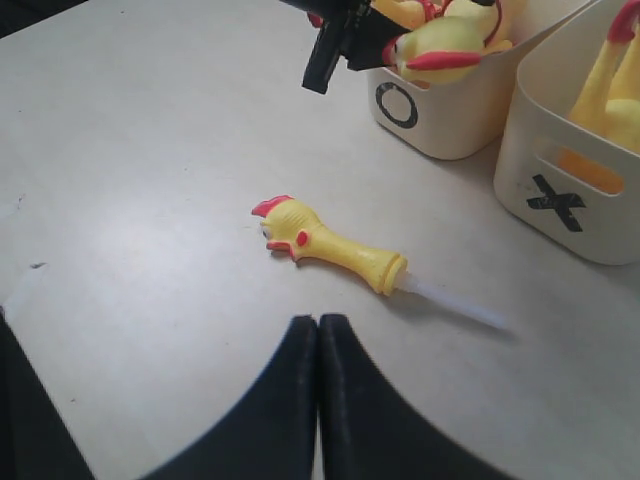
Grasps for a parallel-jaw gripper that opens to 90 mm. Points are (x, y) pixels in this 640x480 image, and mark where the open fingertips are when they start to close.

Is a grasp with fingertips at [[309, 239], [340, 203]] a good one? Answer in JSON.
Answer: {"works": false, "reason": "finger_hits_object"}

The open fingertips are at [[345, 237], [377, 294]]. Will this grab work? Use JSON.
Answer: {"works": false, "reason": "slips"}

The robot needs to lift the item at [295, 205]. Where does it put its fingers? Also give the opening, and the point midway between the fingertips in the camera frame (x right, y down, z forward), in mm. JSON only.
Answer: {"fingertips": [[323, 276], [355, 239]], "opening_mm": 54, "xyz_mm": [21, 37, 483]}

